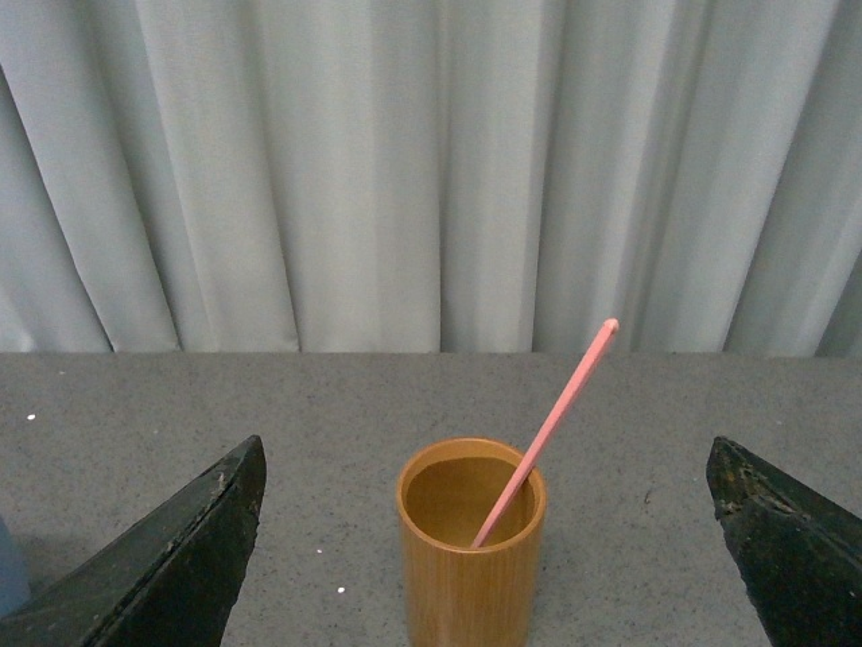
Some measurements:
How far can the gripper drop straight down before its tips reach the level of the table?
11.1 inches

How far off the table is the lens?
13.9 inches

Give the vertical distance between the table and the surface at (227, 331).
1.2 inches

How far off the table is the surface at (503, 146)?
9.2 inches

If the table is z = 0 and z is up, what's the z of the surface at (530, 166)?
8.5 inches

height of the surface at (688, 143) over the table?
8.9 inches

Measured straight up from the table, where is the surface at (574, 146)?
8.9 inches

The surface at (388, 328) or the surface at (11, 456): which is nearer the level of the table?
the surface at (11, 456)

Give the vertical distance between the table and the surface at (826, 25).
13.4 inches

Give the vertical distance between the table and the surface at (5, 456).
0.0 inches

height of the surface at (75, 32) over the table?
13.1 inches

